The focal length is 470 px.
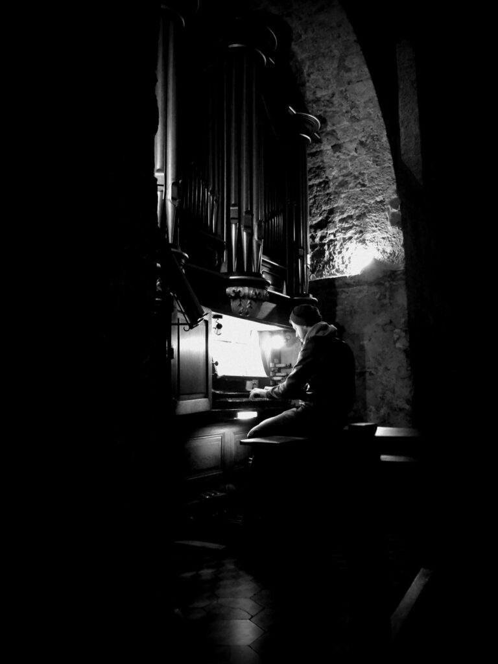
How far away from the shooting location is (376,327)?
303 inches

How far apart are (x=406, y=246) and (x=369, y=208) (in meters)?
4.79

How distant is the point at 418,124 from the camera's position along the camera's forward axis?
115 inches

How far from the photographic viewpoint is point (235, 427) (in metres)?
5.93

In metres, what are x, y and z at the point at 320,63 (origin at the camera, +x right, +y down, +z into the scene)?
(1.28, -4.81, 8.43)

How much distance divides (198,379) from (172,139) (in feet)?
8.66

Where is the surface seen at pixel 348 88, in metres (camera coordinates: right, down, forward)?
(1.78, -4.34, 8.38)

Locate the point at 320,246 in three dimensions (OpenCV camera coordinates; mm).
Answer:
(1333, -1587, 8734)

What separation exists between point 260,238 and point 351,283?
7.69 ft

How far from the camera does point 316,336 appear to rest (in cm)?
489

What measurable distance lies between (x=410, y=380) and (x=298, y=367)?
333cm

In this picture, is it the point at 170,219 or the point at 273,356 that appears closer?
the point at 170,219

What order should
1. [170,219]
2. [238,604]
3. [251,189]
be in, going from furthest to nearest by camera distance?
[251,189] → [170,219] → [238,604]

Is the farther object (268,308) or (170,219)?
(268,308)

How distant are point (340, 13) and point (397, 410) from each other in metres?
6.70

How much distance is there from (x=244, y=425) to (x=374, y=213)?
14.8ft

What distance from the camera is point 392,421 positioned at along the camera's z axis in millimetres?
7445

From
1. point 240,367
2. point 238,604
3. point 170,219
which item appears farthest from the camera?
point 240,367

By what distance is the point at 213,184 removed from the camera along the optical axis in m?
6.12

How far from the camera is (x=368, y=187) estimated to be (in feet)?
27.2

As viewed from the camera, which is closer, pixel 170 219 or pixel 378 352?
pixel 170 219

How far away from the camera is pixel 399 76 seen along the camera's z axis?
3154 mm

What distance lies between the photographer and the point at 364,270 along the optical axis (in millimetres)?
7996
